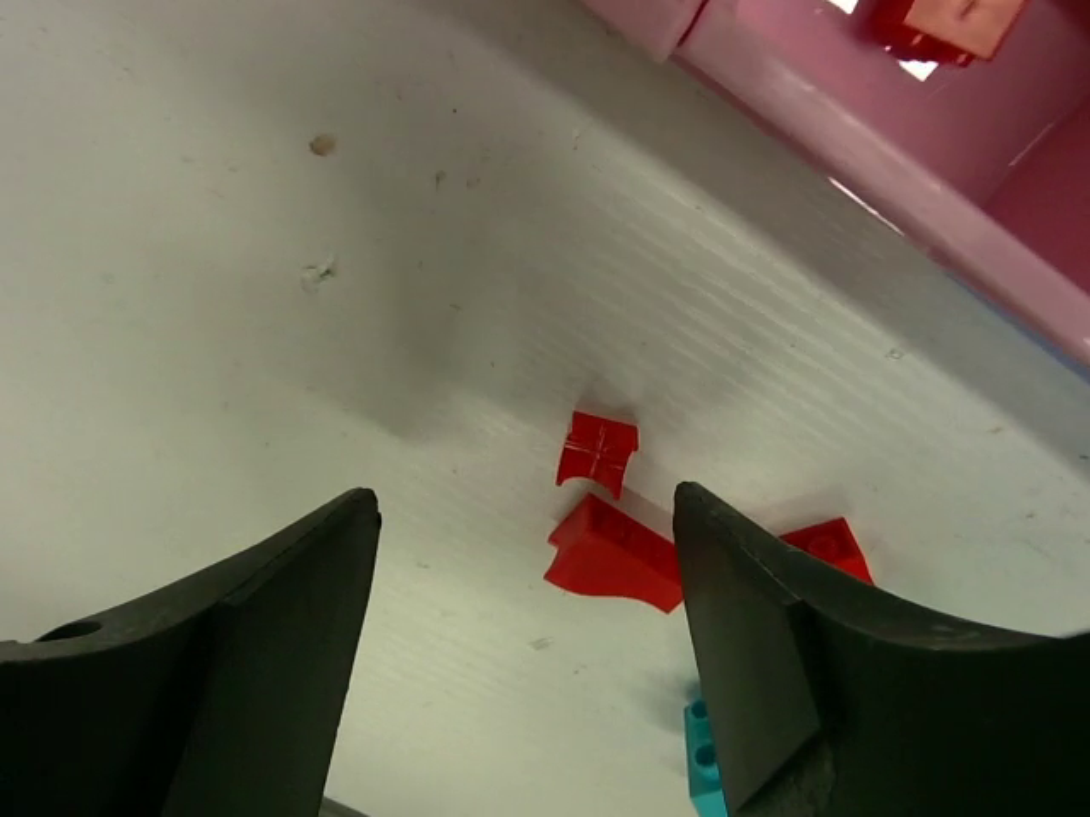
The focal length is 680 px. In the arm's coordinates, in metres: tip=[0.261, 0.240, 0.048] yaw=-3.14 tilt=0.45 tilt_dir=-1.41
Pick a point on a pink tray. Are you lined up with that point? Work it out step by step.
Pink tray: pixel (971, 157)
Where the gripper would land: (533, 458)
Error right in the picture ≈ 0.084 m
Error up in the picture ≈ 0.071 m
Picture right, in the arm's axes = (cos(yaw), sin(yaw)) = (cos(-3.14), sin(-3.14)) = (-1.000, -0.002)
Picture up, in the arm's axes = (-sin(yaw), cos(yaw)) = (0.002, -1.000)
Move = error right × picture right + error up × picture up = 0.084 × (-1.000, -0.002) + 0.071 × (0.002, -1.000) = (-0.084, -0.071) m
New position = tip + move = (0.261, 0.240) + (-0.084, -0.071) = (0.177, 0.169) m
Distance to move = √((-0.084)² + (-0.071)²) = 0.110 m
Lined up (within 0.02 m)? 0.110 ≥ 0.02, so no
